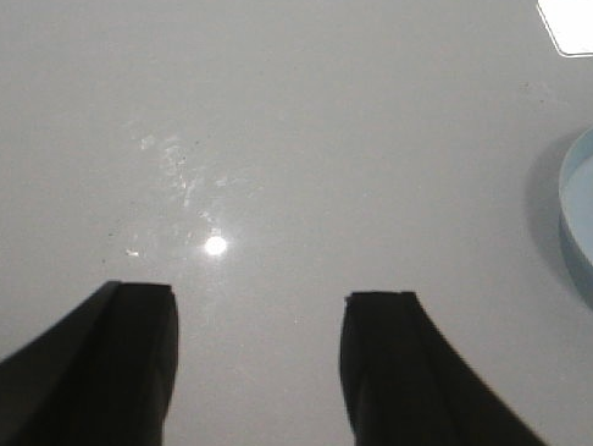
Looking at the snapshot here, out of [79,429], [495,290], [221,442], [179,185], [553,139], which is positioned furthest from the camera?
[553,139]

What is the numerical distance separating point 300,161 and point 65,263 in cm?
18.2

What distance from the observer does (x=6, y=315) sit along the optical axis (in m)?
0.378

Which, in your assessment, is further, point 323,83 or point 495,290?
point 323,83

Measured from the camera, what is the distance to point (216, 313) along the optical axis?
383mm

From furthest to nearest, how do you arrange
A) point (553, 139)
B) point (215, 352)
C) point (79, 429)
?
point (553, 139)
point (215, 352)
point (79, 429)

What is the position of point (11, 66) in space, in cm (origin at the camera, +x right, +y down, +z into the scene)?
(-24.3, -13.3, 49.6)

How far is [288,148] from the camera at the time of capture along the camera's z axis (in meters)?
0.456

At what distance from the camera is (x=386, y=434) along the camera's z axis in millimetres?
81

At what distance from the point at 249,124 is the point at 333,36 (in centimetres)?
12.6

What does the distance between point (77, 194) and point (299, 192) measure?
16.2cm

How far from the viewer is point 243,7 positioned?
1.782 ft

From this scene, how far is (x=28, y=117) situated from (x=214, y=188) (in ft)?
0.550

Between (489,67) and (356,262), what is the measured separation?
0.221 meters

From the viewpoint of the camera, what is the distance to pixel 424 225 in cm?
42.3

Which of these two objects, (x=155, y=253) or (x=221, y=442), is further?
(x=155, y=253)

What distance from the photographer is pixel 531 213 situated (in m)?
0.430

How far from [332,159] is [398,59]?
0.124 metres

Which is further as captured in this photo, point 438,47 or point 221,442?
point 438,47

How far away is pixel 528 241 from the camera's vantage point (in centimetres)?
41.8

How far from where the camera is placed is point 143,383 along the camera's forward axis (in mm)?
90

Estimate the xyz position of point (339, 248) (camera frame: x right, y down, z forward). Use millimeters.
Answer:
(29, 17, 411)

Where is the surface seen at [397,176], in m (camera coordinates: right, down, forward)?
(0.074, -0.034, 0.444)
